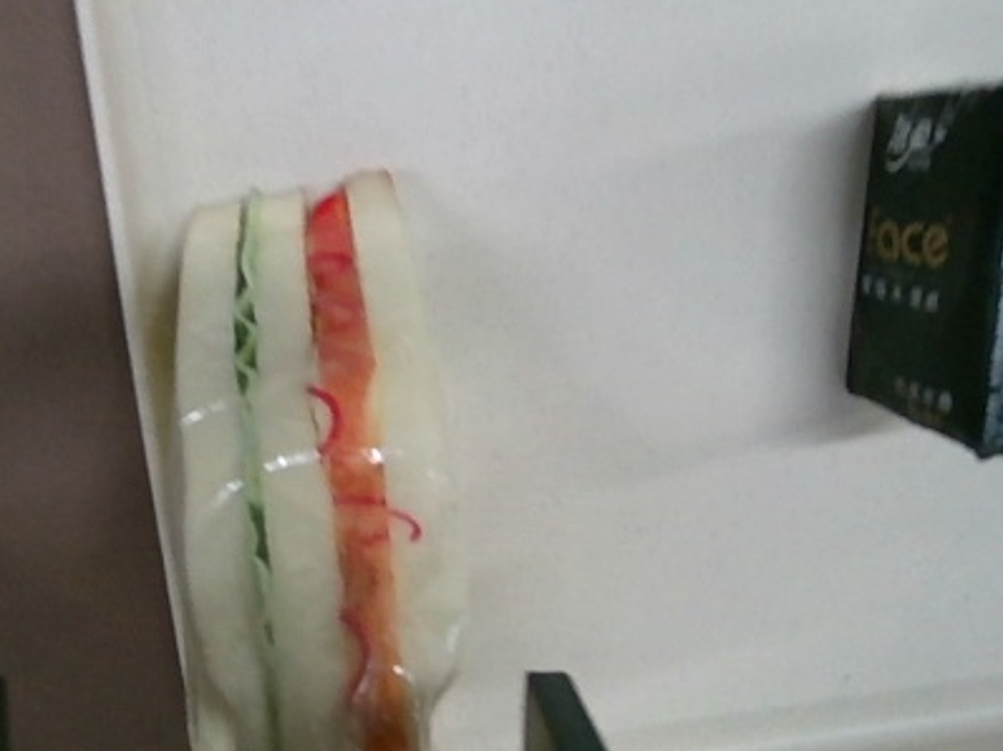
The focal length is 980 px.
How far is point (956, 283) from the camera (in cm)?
20.2
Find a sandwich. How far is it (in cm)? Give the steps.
Position in the image: (313, 530)
Opposite edges: (182, 550), (459, 537)
Span in pixels = sqrt((459 - 182)^2 + (550 - 537)^2) = 277 px
Physical span: about 4.9 cm
Distance from the camera = focal length * physical span / span in pixels = 980 * 4.9 / 277 = 17.3 cm
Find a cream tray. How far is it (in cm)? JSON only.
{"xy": [648, 23], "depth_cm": 22.9}
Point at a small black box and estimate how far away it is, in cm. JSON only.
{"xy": [991, 265], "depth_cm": 19.1}
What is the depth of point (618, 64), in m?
0.231
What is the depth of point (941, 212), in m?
0.207
